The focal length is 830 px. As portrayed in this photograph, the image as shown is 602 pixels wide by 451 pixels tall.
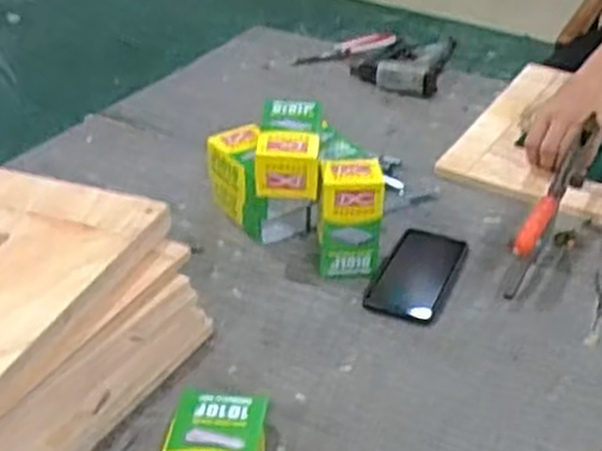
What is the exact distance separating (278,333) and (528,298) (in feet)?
0.891

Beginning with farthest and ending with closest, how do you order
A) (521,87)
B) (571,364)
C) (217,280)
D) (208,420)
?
(521,87), (217,280), (571,364), (208,420)

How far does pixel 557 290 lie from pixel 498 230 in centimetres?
12.3

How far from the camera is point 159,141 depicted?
115.5cm

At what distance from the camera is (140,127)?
46.35 inches

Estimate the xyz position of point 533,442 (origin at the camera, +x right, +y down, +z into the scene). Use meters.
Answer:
(0.202, 0.189, 0.694)

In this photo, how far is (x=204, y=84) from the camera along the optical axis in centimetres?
131.0

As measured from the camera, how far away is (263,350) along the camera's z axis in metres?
0.802

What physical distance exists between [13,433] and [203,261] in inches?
13.56

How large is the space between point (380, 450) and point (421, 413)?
0.196 feet

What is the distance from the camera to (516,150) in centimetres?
112.3

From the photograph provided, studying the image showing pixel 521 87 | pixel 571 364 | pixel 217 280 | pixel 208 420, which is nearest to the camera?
pixel 208 420

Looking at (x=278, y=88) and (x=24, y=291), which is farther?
(x=278, y=88)

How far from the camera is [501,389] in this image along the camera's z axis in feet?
2.469

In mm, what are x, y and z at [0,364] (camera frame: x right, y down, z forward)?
(-216, 101, 610)

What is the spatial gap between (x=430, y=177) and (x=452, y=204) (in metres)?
0.073

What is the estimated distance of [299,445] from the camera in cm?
69.3

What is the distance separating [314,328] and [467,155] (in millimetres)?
409

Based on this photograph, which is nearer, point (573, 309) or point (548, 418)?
point (548, 418)

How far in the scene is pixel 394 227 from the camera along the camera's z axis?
98.8cm

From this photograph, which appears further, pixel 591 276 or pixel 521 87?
pixel 521 87

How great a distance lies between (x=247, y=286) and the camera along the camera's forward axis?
0.888m

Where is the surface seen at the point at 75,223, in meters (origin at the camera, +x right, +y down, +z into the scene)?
(-0.202, -0.001, 0.766)
